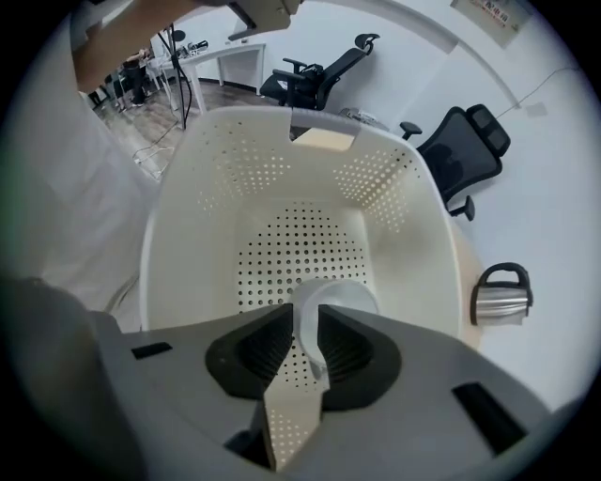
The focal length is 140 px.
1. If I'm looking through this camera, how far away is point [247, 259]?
9 inches
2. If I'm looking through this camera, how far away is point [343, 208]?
11 inches
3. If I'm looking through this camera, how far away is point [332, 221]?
11 inches
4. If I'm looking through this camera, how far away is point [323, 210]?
11 inches
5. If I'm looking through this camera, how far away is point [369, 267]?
10 inches
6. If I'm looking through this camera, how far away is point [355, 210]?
11 inches
